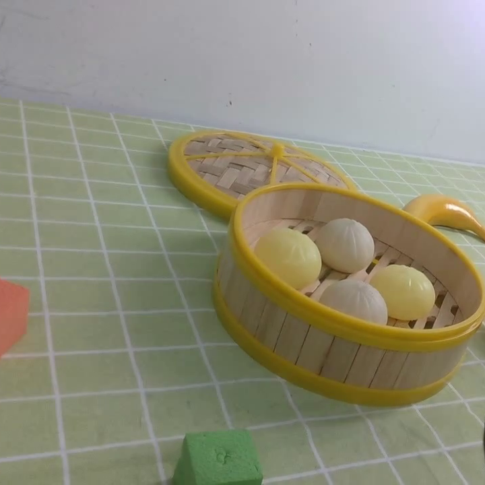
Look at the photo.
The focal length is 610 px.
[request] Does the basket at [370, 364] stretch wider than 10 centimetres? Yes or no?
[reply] Yes
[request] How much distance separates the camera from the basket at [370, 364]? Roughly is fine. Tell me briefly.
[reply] Depth: 42 centimetres.
